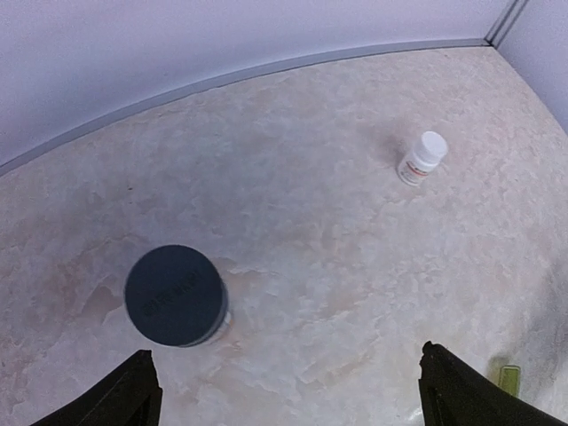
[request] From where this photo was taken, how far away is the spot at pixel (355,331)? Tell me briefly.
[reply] The depth at the spot at pixel (355,331) is 24.9cm.
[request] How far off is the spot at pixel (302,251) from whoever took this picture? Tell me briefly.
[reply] The depth of the spot at pixel (302,251) is 27.4cm.
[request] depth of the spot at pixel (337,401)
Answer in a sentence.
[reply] Measured from the camera, the spot at pixel (337,401) is 22.3cm away.
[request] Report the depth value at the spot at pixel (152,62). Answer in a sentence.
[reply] The spot at pixel (152,62) appears at a camera distance of 31.2cm.
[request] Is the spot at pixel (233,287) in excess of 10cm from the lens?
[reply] yes
